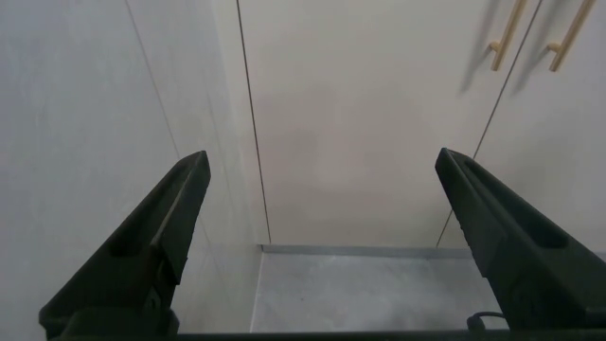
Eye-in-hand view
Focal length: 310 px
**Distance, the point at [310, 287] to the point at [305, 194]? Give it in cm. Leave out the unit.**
30.2

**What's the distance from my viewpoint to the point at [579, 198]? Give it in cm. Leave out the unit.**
56.9

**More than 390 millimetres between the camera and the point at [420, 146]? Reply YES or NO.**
YES.

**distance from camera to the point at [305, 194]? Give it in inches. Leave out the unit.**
22.4

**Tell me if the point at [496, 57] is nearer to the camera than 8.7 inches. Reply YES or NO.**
NO.

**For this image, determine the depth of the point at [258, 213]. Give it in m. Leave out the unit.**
0.608

